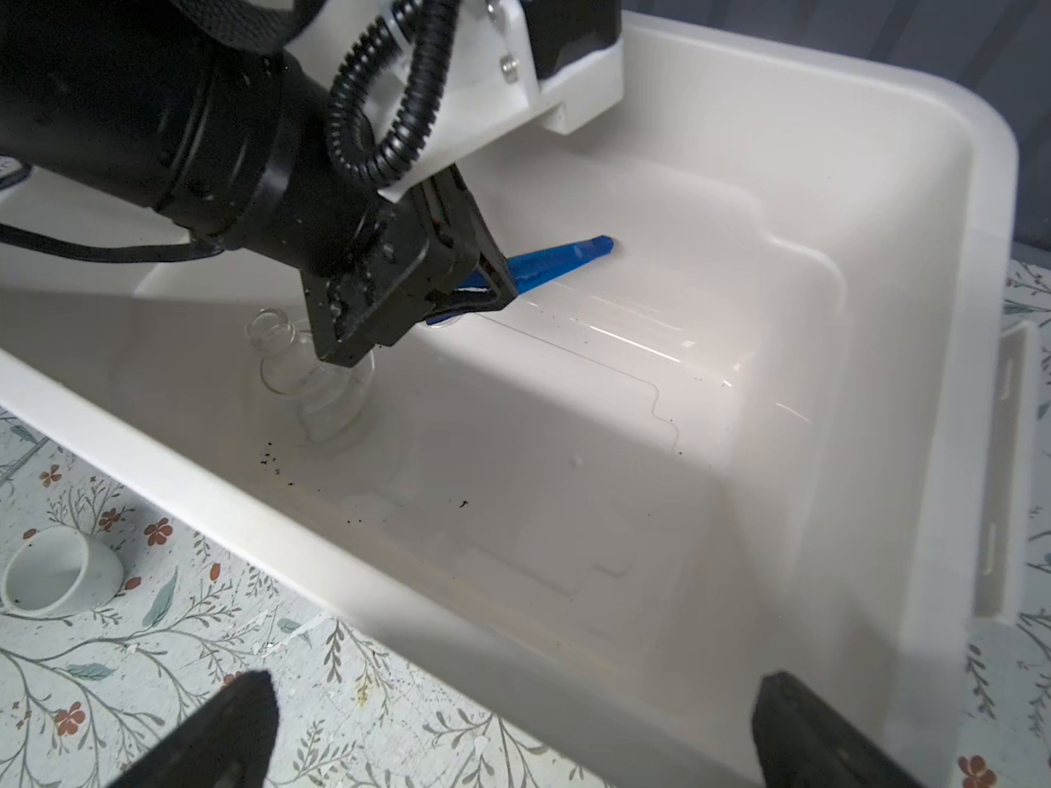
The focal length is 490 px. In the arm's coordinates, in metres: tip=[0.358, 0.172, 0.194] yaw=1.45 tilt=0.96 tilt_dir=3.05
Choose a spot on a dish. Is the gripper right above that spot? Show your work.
Dish: at (57, 574)
Going straight down, the gripper lands at: (512, 700)
Offset right in the picture ≈ -0.265 m
Offset up in the picture ≈ 0.062 m
Picture right, in the arm's axes = (cos(yaw), sin(yaw)) = (cos(1.45), sin(1.45)) = (0.121, 0.993)
Picture up, in the arm's axes = (-sin(yaw), cos(yaw)) = (-0.993, 0.121)
Move = offset right * picture right + offset up * picture up = -0.265 * (0.121, 0.993) + 0.062 * (-0.993, 0.121) = (-0.094, -0.256) m
Goal = tip + move = (0.358, 0.172) + (-0.094, -0.256) = (0.264, -0.084) m
Distance to move = sqrt((-0.094)^2 + (-0.256)^2) = 0.273 m
Lined up (within 0.02 m)? 0.273 >= 0.02, so no
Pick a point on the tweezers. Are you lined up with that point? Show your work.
Tweezers: at (555, 261)
Going straight down, the gripper lands at: (512, 700)
Offset right in the picture ≈ 0.021 m
Offset up in the picture ≈ 0.192 m
Picture right, in the arm's axes = (cos(yaw), sin(yaw)) = (cos(1.45), sin(1.45)) = (0.121, 0.993)
Picture up, in the arm's axes = (-sin(yaw), cos(yaw)) = (-0.993, 0.121)
Move = offset right * picture right + offset up * picture up = 0.021 * (0.121, 0.993) + 0.192 * (-0.993, 0.121) = (-0.188, 0.044) m
Goal = tip + move = (0.358, 0.172) + (-0.188, 0.044) = (0.170, 0.216) m
Distance to move = sqrt((-0.188)^2 + 0.044^2) = 0.193 m
Lined up (within 0.02 m)? 0.193 >= 0.02, so no
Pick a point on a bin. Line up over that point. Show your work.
Bin: at (965, 294)
Going straight down, the gripper lands at: (512, 700)
Offset right in the picture ≈ 0.128 m
Offset up in the picture ≈ 0.092 m
Picture right, in the arm's axes = (cos(yaw), sin(yaw)) = (cos(1.45), sin(1.45)) = (0.121, 0.993)
Picture up, in the arm's axes = (-sin(yaw), cos(yaw)) = (-0.993, 0.121)
Move = offset right * picture right + offset up * picture up = 0.128 * (0.121, 0.993) + 0.092 * (-0.993, 0.121) = (-0.076, 0.138) m
Goal = tip + move = (0.358, 0.172) + (-0.076, 0.138) = (0.282, 0.310) m
Distance to move = sqrt((-0.076)^2 + 0.138^2) = 0.158 m
Lined up before moving (within 0.02 m)? 0.158 >= 0.02, so no
